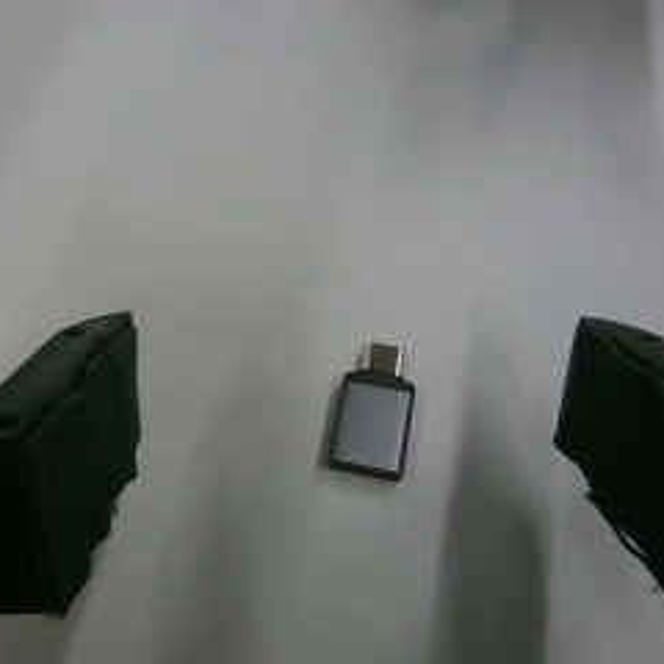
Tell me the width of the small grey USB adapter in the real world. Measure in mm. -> About 14 millimeters.
